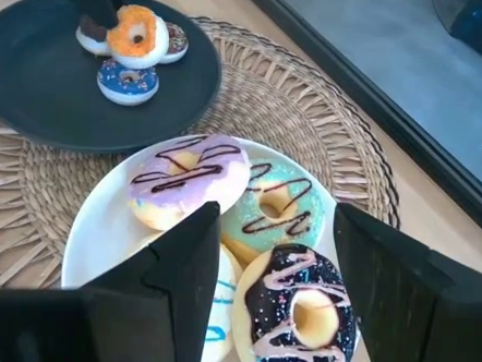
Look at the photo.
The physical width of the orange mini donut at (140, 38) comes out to 4.4cm.
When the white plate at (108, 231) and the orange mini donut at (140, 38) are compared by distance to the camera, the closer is the white plate.
